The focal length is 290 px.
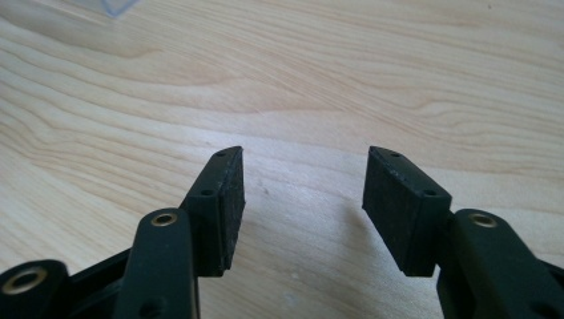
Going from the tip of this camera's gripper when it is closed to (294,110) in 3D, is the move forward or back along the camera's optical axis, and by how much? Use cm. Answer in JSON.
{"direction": "forward", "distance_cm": 3.0}

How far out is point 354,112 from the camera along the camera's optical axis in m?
0.14

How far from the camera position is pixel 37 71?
158mm

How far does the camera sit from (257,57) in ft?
0.53

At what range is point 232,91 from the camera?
149 mm

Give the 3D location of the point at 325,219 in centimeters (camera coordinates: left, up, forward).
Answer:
(-1.7, -2.4, 11.5)

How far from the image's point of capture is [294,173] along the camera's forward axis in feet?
0.41

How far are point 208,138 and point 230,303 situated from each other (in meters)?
0.07

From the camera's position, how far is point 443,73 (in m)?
0.15

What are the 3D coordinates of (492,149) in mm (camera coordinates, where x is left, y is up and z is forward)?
(-96, 4, 131)

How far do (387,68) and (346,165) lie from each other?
0.07 metres

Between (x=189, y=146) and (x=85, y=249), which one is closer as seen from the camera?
(x=85, y=249)

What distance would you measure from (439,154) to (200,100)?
11.7cm

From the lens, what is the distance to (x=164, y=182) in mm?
125

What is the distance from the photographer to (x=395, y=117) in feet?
0.46

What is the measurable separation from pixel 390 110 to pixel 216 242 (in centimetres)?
10.8

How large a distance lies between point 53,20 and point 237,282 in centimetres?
19.6

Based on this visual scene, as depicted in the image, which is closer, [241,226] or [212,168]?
[212,168]

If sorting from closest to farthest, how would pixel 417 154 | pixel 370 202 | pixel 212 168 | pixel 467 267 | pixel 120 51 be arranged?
pixel 467 267 < pixel 212 168 < pixel 370 202 < pixel 417 154 < pixel 120 51

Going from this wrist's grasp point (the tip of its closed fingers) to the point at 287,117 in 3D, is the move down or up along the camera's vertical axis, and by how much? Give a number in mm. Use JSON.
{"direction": "up", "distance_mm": 27}

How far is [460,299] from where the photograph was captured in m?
0.06

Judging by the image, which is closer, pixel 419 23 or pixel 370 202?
pixel 370 202

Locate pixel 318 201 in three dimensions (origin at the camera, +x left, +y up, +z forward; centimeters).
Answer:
(-1.5, -1.7, 11.9)

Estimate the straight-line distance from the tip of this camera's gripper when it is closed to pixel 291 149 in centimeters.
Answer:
2.3

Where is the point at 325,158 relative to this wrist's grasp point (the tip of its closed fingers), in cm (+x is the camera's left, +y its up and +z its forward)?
(-1.1, 0.7, 1.7)

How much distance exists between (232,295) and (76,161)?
0.09 m

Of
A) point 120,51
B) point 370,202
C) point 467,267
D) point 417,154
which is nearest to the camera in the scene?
point 467,267
